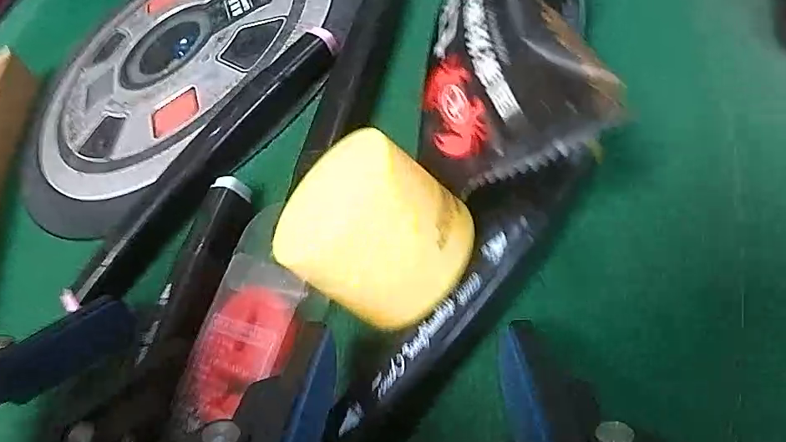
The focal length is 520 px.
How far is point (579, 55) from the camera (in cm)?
11.0
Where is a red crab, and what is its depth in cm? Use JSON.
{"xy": [508, 53], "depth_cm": 11.4}
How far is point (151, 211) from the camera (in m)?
0.171
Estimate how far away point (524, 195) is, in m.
0.132
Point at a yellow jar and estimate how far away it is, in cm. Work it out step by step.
Pixel: (374, 228)
Edge pixels: (303, 178), (454, 288)
Size in the image = √((454 - 303)² + (288 - 178)²) = 187 px
Real size ≈ 4.4 cm
Depth = focal length × real size / size in the image = 520 × 4.4 / 187 = 12.2 cm
